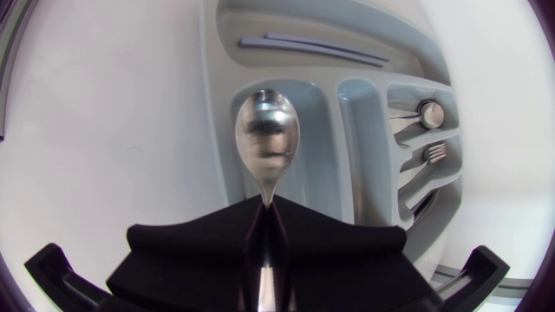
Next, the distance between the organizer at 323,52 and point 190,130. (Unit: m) I'd say 0.135 m.
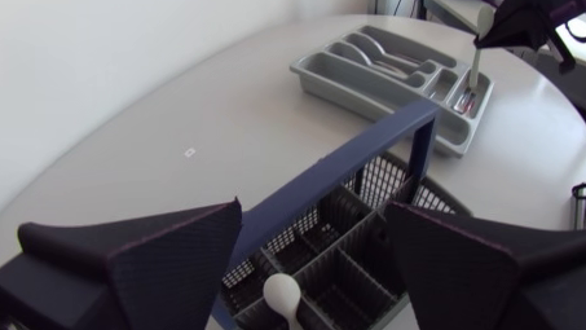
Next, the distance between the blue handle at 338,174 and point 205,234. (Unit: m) I'd say 0.091 m.
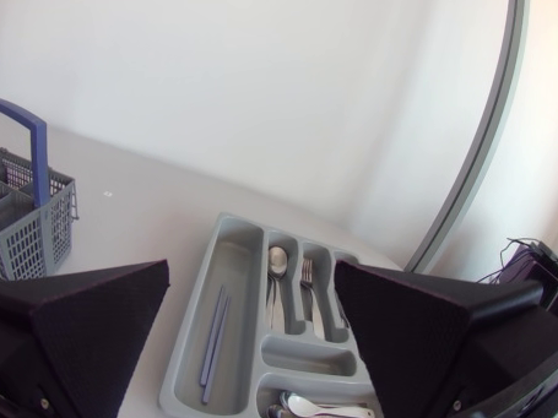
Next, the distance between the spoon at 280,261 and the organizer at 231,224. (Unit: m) I'd say 0.109 m.
